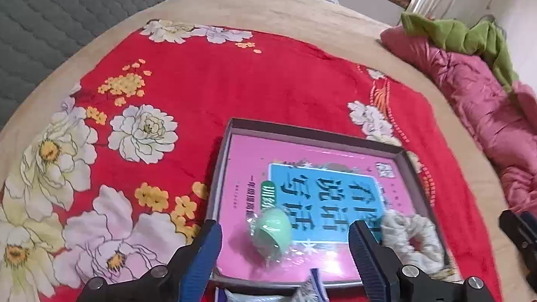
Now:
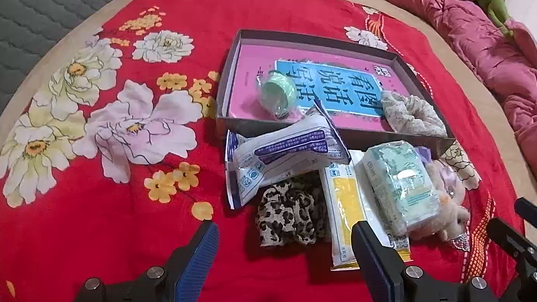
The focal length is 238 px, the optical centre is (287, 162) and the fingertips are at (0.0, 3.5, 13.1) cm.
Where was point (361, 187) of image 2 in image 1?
out of view
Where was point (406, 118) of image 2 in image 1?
[405, 252]
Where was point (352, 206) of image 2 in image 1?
out of view
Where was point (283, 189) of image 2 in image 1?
out of view
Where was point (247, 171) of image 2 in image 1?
out of view
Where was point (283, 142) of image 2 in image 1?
out of view
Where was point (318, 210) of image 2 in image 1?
out of view
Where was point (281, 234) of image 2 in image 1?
out of view
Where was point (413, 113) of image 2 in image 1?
[413, 241]
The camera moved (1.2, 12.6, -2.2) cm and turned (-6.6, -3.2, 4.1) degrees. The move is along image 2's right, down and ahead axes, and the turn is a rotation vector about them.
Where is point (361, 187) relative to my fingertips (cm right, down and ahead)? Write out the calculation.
Same point in image 1: out of view, so can't triangulate
Estimated depth ≈ 19.7 cm
Right of the camera ≈ 6.4 cm
Down from the camera ≈ 2.2 cm
Offset = (right, down, depth) - fingertips = (6.4, 2.2, 19.7) - (0.0, 3.5, 13.1) = (6.4, -1.3, 6.6) cm
Would the fingertips close on that exact spot? no
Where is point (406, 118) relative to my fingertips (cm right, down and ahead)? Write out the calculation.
Same point in image 1: (405, 252)
Lens distortion: too large to triangulate
Estimated depth ≈ 27.5 cm
Right of the camera ≈ 15.3 cm
Down from the camera ≈ -5.7 cm
Offset = (right, down, depth) - fingertips = (15.3, -5.7, 27.5) - (0.0, 3.5, 13.1) = (15.3, -9.2, 14.4) cm
Would the fingertips close on that exact spot? no
